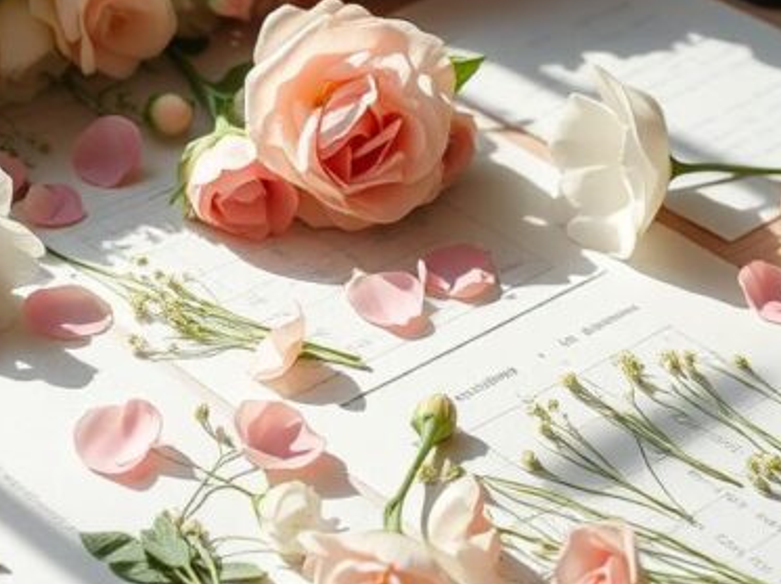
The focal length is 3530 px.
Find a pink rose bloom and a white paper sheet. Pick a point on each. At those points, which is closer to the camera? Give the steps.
Pink rose bloom: pixel (352, 114), depth ≈ 131.7 cm
White paper sheet: pixel (677, 68), depth ≈ 145.9 cm
Depths: 131.7 < 145.9
Closer to the camera: pink rose bloom
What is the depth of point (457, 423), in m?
1.264
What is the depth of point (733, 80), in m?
1.451
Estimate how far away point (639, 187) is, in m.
1.335
